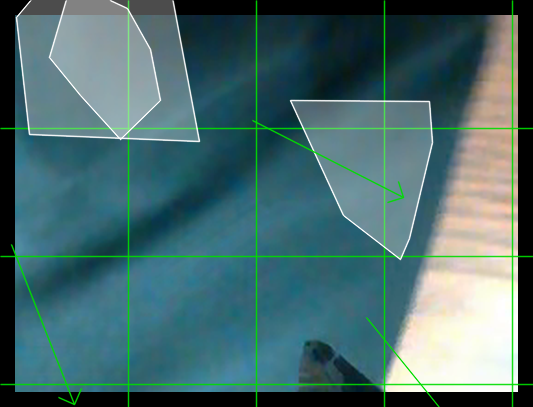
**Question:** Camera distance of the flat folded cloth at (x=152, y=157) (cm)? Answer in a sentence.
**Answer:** The distance between the camera and the flat folded cloth at (x=152, y=157) comes out to 17.2 centimeters.

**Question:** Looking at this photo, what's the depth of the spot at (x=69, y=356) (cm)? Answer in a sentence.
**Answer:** The spot at (x=69, y=356) is at a depth of 19.5 centimeters.

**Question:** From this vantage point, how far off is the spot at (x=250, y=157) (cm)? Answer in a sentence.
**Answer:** In this image, the depth of the spot at (x=250, y=157) is roughly 18.0 centimeters.

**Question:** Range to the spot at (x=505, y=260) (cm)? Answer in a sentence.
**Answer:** In this image, the depth of the spot at (x=505, y=260) is roughly 22.2 centimeters.

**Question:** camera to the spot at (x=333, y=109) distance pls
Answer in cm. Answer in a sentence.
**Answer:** The spot at (x=333, y=109) lies at roughly 18.0 centimeters from the camera.

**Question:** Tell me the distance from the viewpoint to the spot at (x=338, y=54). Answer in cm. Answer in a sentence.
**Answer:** The z-distance from the camera to the spot at (x=338, y=54) is 17.3 centimeters.

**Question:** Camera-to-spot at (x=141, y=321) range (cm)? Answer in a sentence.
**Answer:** The estimated depth of the spot at (x=141, y=321) from the camera is 19.6 centimeters.

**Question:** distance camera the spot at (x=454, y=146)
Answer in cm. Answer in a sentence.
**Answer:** The range from the camera to the spot at (x=454, y=146) is 19.7 centimeters.

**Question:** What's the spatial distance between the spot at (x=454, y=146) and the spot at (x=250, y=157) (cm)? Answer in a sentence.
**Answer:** distance from the spot at (x=454, y=146) to the spot at (x=250, y=157) is roughly 6.4 centimeters

